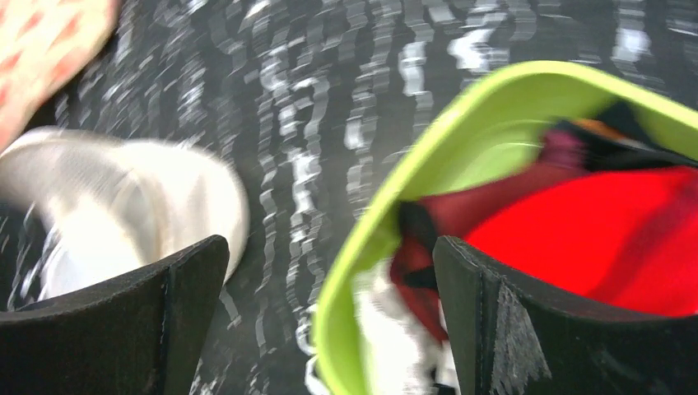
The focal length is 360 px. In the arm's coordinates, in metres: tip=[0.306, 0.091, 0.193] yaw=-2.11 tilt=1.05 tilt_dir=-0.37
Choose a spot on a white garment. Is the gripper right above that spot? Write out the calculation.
White garment: pixel (78, 178)
Where the gripper would land: (379, 246)
Gap right in the image: about -0.207 m
Gap up in the image: about 0.050 m
Image right, in the arm's axes = (cos(yaw), sin(yaw)) = (cos(-2.11), sin(-2.11)) = (-0.513, -0.858)
Image up, in the arm's axes = (-sin(yaw), cos(yaw)) = (0.858, -0.513)
Move = gap right * image right + gap up * image up = -0.207 * (-0.513, -0.858) + 0.050 * (0.858, -0.513) = (0.149, 0.152) m
Goal = tip + move = (0.306, 0.091) + (0.149, 0.152) = (0.455, 0.243) m
Distance to move = sqrt(0.149^2 + 0.152^2) = 0.213 m
Lined up (within 0.02 m)? 0.213 >= 0.02, so no
